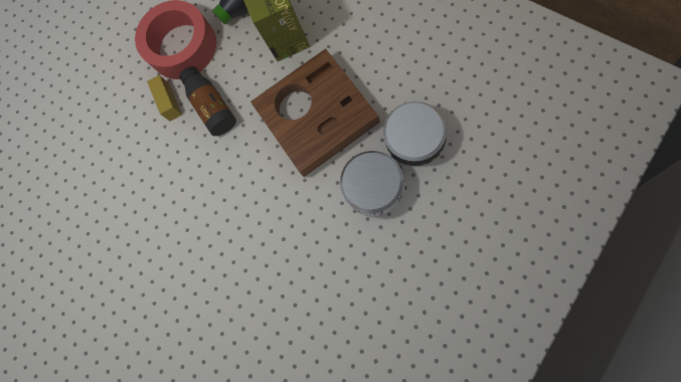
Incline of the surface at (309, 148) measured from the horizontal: 0°
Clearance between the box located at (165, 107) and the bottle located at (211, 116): 2 cm
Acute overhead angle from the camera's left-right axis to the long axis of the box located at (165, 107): 64°
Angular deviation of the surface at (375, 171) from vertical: 90°
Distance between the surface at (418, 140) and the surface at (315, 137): 14 cm
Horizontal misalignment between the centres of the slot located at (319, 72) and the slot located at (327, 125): 8 cm
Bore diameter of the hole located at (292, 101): 5 cm
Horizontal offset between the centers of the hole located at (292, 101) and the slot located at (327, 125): 6 cm
